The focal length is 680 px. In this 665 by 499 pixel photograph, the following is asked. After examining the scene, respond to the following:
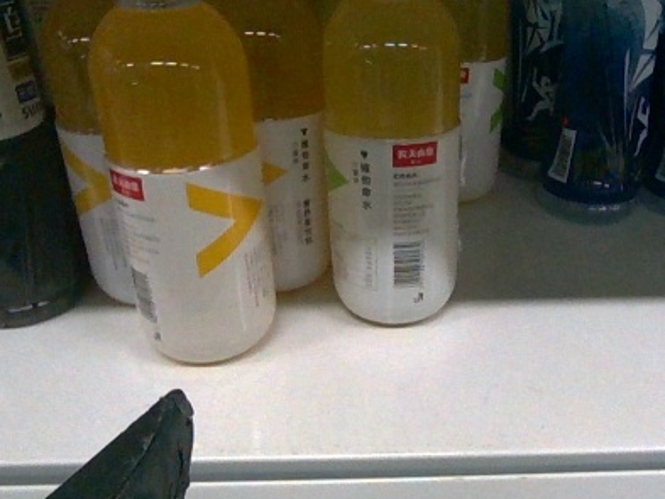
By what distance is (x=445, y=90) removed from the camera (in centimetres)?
30.3

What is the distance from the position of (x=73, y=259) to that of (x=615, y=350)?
0.949 feet

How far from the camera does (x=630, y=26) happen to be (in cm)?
38.9

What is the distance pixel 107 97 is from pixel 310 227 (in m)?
0.119

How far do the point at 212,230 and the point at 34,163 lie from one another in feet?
0.359

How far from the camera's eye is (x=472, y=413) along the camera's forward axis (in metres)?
0.295

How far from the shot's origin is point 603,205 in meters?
0.441

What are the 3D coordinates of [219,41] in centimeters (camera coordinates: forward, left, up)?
(27.6, 4.5, 8.4)

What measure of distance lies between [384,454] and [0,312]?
0.218m

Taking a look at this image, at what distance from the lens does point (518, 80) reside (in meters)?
0.479

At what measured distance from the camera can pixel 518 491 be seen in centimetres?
27.2

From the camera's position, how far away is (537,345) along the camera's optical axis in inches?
13.12

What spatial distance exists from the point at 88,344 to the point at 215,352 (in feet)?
0.237

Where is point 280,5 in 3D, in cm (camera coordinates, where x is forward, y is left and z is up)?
(31.7, 2.4, 11.4)

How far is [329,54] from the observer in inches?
11.85

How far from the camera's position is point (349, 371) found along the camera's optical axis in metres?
0.325

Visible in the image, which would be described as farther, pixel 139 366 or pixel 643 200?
pixel 643 200

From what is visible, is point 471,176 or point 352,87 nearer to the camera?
point 352,87

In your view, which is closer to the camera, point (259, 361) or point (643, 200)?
point (259, 361)

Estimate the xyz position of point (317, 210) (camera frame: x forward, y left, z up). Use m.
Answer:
(0.348, 0.007, 0.020)

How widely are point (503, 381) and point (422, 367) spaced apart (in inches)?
1.56
